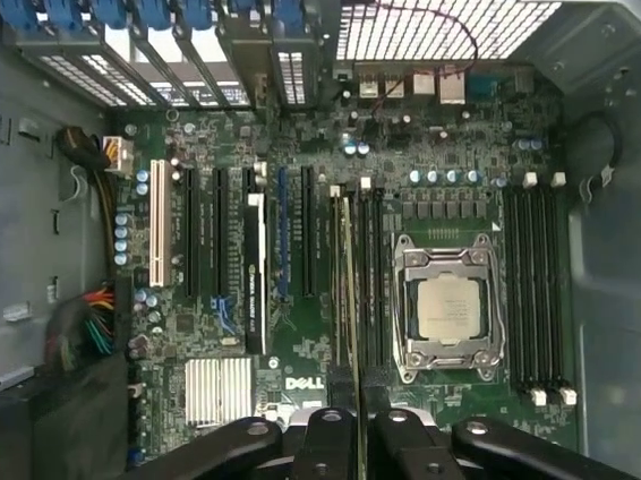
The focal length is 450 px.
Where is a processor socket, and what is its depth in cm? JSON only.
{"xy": [449, 326], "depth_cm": 30.7}
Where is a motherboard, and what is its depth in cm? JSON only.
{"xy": [368, 245], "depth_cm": 31.7}
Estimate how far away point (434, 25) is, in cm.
24.3
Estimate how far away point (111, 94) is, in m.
0.284
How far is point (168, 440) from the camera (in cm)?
30.5
